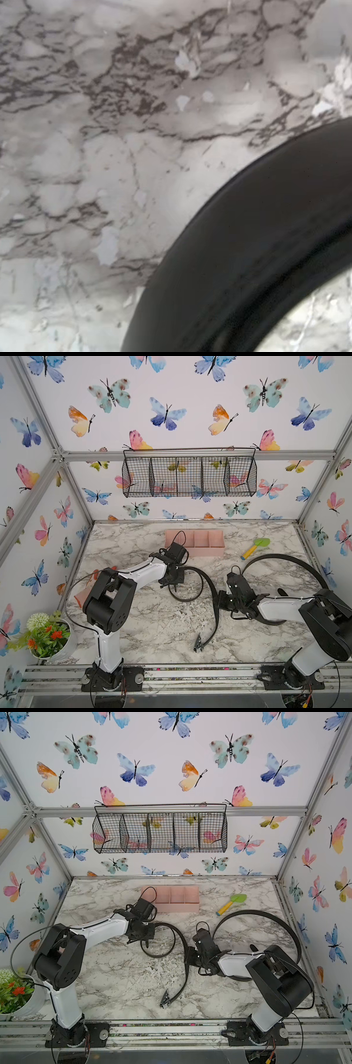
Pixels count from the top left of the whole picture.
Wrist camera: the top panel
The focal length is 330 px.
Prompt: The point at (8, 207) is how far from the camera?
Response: About 117mm.

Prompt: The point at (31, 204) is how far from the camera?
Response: About 117mm.

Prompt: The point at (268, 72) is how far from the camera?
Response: About 111mm.

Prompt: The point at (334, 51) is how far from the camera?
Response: About 110mm.

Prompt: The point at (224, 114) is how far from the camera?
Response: About 113mm.

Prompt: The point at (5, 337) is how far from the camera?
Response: About 125mm.

